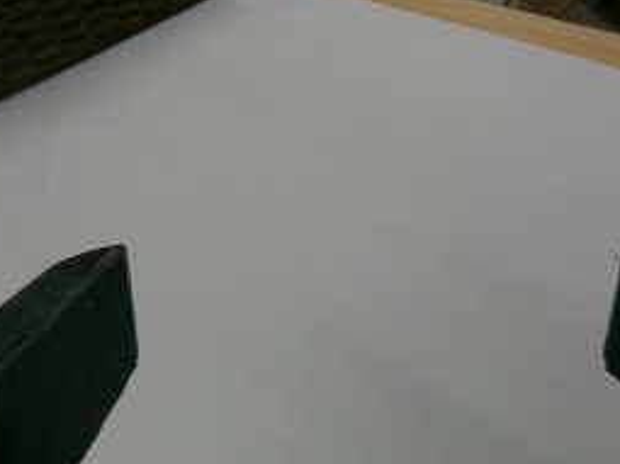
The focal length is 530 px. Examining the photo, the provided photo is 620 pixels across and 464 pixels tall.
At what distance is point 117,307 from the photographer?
0.09m

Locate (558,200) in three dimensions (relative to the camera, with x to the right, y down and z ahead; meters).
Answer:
(0.135, -0.017, 0.282)

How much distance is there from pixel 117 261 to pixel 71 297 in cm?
1.4

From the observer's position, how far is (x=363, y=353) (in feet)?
0.75

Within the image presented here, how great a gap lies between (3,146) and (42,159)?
0.04m

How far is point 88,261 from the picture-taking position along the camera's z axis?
3.37 inches

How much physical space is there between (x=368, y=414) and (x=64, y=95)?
1.102 feet

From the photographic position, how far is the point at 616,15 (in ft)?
5.22

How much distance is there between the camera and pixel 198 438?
0.683 feet

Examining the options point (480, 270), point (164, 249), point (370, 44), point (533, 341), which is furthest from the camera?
point (370, 44)

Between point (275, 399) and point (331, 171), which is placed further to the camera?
point (331, 171)

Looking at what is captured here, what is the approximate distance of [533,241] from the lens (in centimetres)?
26.4

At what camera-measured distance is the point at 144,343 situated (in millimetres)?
241

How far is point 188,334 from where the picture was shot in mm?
243

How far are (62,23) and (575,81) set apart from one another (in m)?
0.39

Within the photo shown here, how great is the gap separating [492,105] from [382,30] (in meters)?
0.14

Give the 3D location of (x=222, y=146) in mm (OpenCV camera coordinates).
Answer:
(-56, -55, 342)

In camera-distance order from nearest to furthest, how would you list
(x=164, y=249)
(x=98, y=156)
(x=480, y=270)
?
(x=480, y=270) < (x=164, y=249) < (x=98, y=156)

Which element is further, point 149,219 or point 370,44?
point 370,44

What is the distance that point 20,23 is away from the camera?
0.39 meters

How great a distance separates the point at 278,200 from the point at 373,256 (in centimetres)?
6.8

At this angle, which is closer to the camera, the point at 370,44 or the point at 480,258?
the point at 480,258

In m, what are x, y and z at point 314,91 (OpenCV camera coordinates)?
(0.004, -0.101, 0.379)
